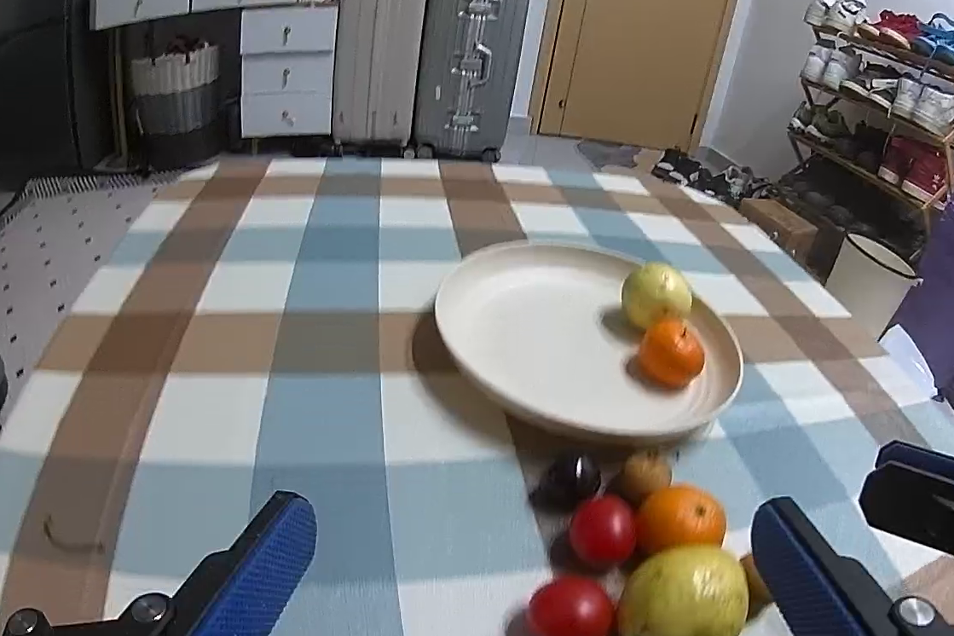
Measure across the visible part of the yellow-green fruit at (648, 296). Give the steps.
Real span ≈ 6.1 cm
Opposite edges: (621, 306), (687, 283)
Apparent span = sqrt((687 - 621)^2 + (306 - 283)^2) = 70 px
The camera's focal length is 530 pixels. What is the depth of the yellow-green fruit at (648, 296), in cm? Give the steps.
Depth = focal length * real span / apparent span = 530 * 6.1 / 70 = 46.2 cm
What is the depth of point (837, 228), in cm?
183.5
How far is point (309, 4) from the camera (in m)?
1.611
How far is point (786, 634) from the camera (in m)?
0.247
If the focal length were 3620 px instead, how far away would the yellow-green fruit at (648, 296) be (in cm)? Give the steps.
Depth = focal length * real span / apparent span = 3620 * 6.1 / 70 = 315.5 cm
